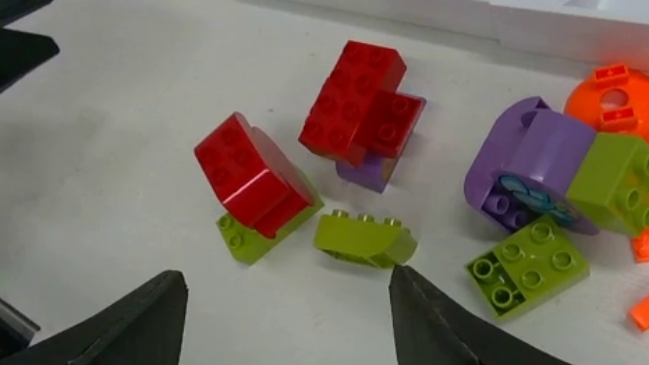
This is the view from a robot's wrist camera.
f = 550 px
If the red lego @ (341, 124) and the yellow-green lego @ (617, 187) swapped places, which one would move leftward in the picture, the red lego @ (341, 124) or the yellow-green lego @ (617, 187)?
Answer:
The yellow-green lego
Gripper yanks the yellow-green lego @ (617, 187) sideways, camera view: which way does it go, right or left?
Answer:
Left
